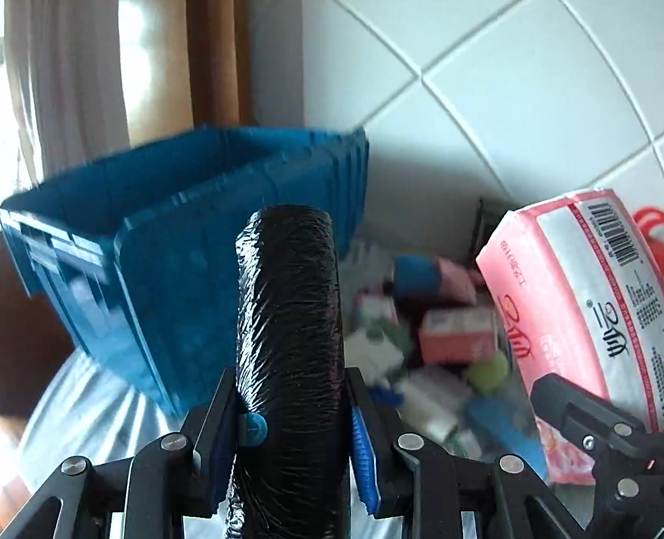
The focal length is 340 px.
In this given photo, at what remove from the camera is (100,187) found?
1.688 ft

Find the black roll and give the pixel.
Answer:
[289, 380]

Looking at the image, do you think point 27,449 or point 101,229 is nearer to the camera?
point 27,449

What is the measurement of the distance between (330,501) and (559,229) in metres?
0.128

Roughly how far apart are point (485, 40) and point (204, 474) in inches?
33.43

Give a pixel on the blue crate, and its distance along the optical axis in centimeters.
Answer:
(167,264), 24.8 centimeters

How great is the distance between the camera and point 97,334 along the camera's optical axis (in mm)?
380

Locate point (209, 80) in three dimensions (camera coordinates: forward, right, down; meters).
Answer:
(0.758, -0.304, -0.504)

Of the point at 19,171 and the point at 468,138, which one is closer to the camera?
the point at 468,138

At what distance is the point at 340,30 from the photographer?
689mm

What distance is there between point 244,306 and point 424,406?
37.4 centimetres

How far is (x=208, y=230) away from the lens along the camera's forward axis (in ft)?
0.932

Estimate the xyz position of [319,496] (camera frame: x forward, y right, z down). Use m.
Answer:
(0.078, -0.002, 0.061)

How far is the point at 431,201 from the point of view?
0.816 meters

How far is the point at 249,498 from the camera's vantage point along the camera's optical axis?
0.078 meters

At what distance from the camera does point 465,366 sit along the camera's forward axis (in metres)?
0.491

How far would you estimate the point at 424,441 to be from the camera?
0.079 meters

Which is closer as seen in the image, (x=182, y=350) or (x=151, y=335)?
(x=151, y=335)

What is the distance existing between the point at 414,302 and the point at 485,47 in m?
0.588
